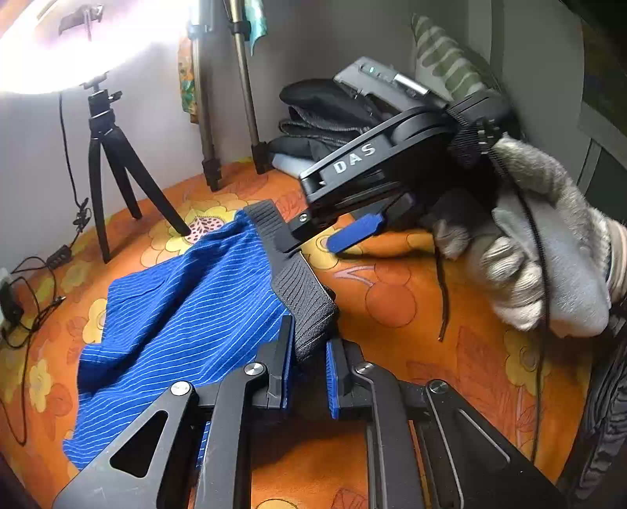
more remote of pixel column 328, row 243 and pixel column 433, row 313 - pixel column 328, row 243
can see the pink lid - N
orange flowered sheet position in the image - column 412, row 352
